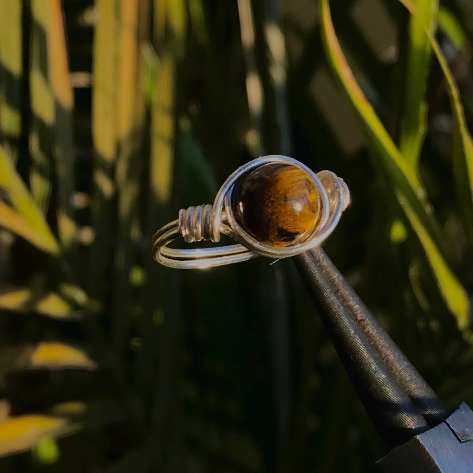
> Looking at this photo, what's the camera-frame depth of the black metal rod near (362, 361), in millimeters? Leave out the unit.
65
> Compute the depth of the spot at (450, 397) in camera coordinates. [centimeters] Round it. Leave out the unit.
9
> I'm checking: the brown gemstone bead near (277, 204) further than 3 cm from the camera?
Yes
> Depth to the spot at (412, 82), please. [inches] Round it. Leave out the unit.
3
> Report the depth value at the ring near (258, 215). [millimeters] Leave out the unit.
61
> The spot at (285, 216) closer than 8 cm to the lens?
Yes
